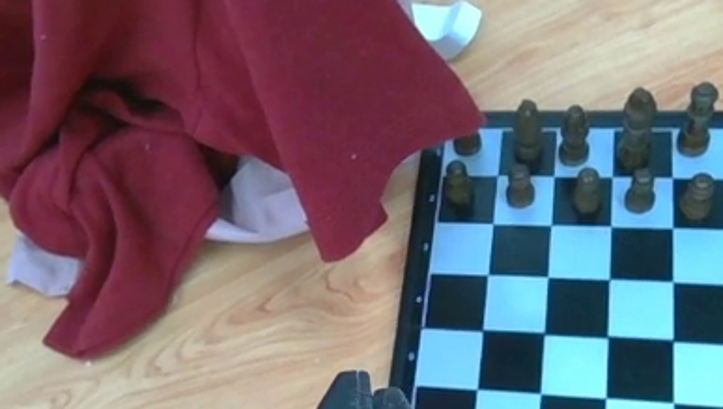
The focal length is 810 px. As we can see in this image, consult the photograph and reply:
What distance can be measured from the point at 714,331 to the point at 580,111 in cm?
13.1

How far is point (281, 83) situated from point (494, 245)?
189mm

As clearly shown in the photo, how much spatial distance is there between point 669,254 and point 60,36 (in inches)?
12.26

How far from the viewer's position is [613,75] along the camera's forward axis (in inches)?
19.81

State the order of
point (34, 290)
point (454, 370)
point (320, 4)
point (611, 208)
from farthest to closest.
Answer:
point (34, 290), point (611, 208), point (454, 370), point (320, 4)

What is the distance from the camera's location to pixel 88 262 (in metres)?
0.445

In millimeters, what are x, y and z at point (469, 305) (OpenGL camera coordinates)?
(58, -54, -426)

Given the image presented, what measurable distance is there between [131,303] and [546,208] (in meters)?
0.238

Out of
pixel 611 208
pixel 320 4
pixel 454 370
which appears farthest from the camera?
pixel 611 208

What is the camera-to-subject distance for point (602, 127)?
46.6 cm

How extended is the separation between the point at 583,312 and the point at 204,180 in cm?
21.6

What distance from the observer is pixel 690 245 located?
0.417 meters

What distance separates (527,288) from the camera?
0.424m

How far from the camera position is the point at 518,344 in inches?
16.10

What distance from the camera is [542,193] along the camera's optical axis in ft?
1.485

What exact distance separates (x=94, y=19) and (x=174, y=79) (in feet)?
0.148

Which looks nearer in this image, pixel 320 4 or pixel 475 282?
pixel 320 4

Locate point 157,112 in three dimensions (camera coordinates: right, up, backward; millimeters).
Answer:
(-109, 48, -440)

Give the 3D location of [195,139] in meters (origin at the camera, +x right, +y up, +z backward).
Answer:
(-0.082, 0.031, -0.408)

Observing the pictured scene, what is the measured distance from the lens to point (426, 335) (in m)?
0.423

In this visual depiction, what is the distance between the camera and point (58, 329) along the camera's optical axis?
47.8 centimetres

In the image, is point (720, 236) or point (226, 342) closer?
point (720, 236)

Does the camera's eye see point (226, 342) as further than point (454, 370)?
Yes
